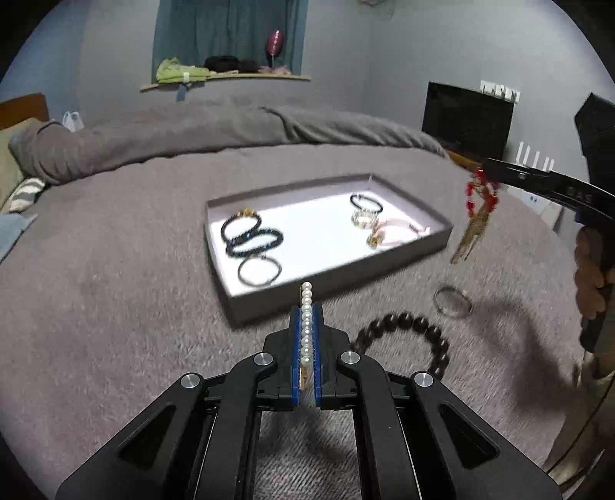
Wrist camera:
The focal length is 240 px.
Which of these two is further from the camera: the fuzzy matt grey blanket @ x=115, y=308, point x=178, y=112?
point x=178, y=112

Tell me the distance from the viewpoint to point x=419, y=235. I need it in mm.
roughly 315 millimeters

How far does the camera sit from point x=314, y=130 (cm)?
roughly 70.5 centimeters

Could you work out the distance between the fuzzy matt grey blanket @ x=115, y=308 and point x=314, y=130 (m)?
roughly 0.733 meters

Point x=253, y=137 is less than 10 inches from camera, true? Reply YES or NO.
NO

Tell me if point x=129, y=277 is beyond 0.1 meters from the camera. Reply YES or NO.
YES

